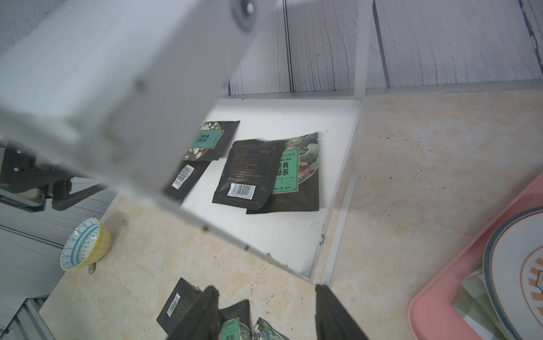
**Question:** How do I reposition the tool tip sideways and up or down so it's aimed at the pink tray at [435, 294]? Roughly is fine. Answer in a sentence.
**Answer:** That's 8 inches right and 6 inches down.

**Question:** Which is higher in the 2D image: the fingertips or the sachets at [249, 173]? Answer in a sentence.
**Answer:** The sachets at [249, 173] is higher in the 2D image.

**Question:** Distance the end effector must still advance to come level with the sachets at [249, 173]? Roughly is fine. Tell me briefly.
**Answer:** About 6 inches along the axis.

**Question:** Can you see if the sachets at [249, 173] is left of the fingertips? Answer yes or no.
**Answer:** Yes.

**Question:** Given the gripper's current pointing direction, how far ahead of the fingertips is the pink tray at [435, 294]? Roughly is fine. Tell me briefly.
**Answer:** 4 inches or so.

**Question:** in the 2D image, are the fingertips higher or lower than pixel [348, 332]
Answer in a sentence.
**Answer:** In the 2D image, the fingertips appear higher than pixel [348, 332].

